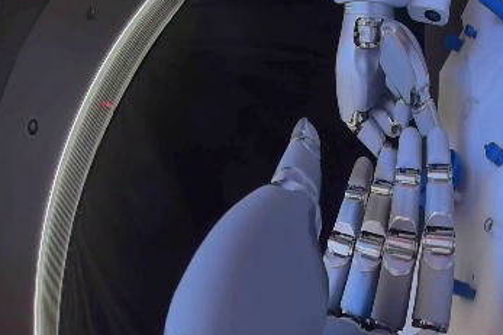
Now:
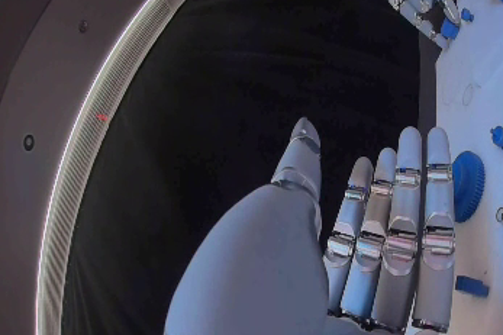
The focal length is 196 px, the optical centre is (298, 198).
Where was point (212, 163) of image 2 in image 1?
[214, 155]
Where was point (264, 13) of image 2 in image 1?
[271, 9]
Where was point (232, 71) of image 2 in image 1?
[237, 66]
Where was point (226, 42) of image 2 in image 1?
[232, 36]
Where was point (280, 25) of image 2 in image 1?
[286, 22]
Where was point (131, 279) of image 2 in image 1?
[130, 266]
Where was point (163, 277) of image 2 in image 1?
[162, 266]
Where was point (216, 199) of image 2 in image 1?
[218, 191]
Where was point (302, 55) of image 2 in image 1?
[307, 54]
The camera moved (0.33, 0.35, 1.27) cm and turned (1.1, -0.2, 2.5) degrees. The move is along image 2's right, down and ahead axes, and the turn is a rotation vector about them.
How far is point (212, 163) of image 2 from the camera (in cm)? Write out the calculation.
Same point in image 1: (214, 155)
Lens distortion: too large to triangulate
Estimated depth ≈ 70.7 cm
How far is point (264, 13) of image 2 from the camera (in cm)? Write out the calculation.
Same point in image 1: (271, 9)
Lens distortion: too large to triangulate
Estimated depth ≈ 79.2 cm
